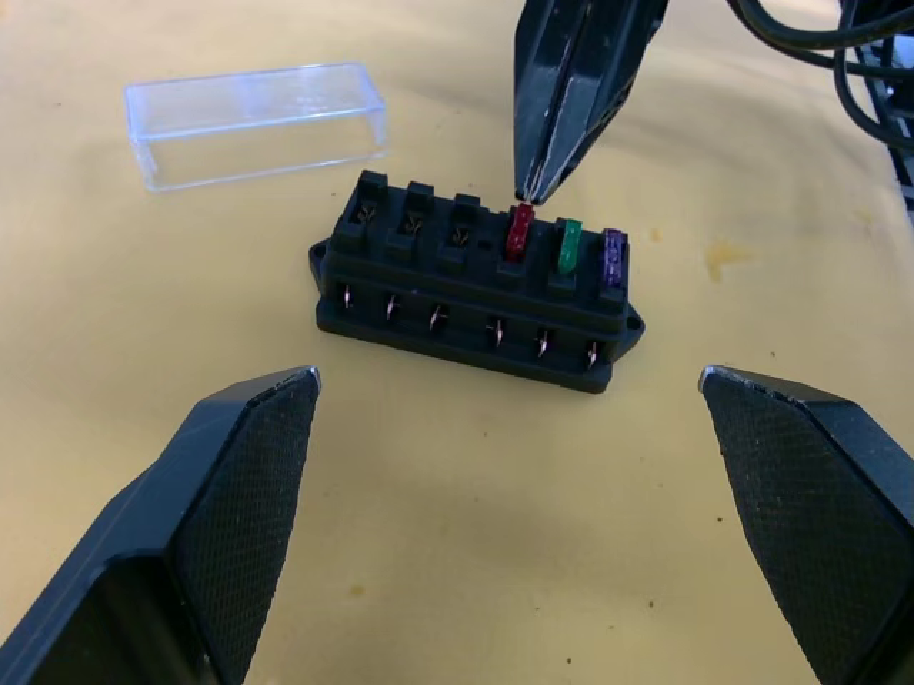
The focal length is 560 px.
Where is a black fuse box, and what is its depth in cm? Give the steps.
Position in the image: (417, 271)
Endpoints: (460, 361), (495, 211)
Span in pixels = sqrt((495 - 460)^2 + (361 - 211)^2) = 154 px
Actual span ≈ 5.0 cm
Distance = focal length * actual span / span in pixels = 560 * 5.0 / 154 = 18.2 cm
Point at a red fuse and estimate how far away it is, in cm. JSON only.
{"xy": [516, 243], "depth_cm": 17.4}
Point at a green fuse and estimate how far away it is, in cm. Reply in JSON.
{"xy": [573, 227], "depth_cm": 17.7}
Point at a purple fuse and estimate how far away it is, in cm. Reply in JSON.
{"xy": [614, 239], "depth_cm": 18.1}
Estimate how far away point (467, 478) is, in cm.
16.3
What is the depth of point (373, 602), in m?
0.137
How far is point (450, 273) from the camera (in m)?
0.173
